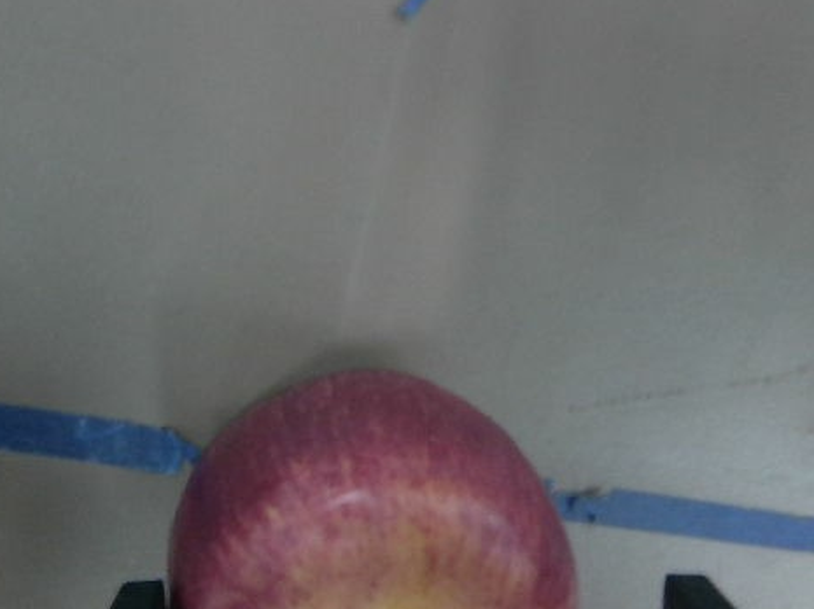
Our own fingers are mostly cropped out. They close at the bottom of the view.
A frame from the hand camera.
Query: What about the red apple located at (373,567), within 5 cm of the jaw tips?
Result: yes
